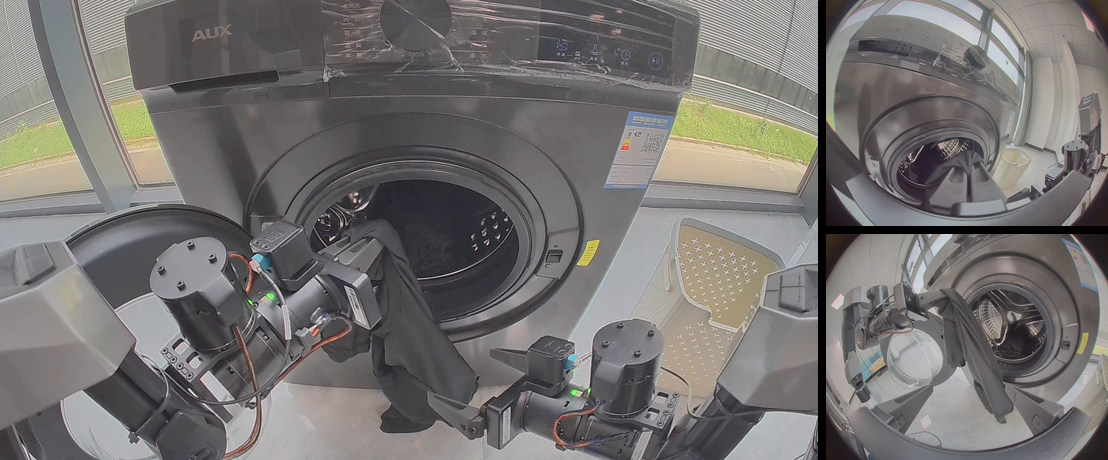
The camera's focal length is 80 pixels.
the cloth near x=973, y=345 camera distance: 0.145 m
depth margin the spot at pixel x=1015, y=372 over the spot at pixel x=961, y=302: 0.117 m
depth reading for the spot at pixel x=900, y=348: 0.276 m
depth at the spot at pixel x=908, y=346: 0.274 m
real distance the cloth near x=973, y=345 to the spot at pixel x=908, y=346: 0.289 m
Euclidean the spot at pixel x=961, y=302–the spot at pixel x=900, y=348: 0.337 m
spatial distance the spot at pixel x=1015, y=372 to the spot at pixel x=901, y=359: 0.501 m
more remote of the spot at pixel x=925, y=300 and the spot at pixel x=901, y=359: the spot at pixel x=901, y=359
